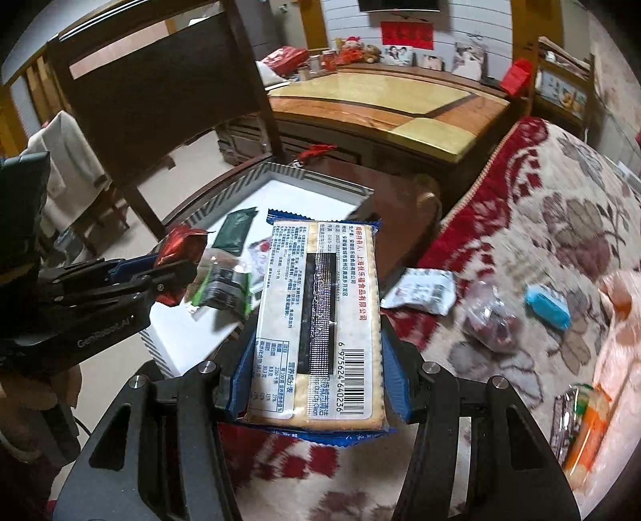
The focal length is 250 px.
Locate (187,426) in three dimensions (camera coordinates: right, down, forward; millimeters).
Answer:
(-34, 43, 48)

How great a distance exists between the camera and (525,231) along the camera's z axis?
0.29 metres

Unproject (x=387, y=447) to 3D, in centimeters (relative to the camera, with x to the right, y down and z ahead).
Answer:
(6.1, 16.1, 16.4)

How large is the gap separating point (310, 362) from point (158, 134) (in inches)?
17.98

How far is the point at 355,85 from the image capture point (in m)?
0.84

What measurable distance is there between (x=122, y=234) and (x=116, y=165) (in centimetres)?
126.7

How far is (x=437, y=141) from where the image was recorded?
0.43 metres

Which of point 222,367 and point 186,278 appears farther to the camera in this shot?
point 186,278

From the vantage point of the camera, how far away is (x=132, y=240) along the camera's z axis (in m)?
1.14

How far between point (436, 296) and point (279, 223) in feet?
0.59

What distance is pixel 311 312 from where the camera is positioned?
0.342 feet

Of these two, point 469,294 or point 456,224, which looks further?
point 456,224

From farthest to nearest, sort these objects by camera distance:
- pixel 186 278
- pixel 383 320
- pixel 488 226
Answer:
pixel 488 226 > pixel 186 278 > pixel 383 320

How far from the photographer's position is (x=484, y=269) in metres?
0.26

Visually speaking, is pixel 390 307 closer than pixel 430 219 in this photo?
Yes

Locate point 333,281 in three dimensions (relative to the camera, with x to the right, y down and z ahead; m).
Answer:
(0.007, 0.009, 0.112)

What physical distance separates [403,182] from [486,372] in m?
0.30

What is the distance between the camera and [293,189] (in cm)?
40.0

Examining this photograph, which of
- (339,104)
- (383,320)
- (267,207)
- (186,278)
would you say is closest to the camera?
(383,320)

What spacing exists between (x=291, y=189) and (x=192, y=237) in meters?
0.25

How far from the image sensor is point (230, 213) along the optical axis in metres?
0.39

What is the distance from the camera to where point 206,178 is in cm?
143.0

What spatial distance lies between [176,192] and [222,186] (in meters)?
1.22
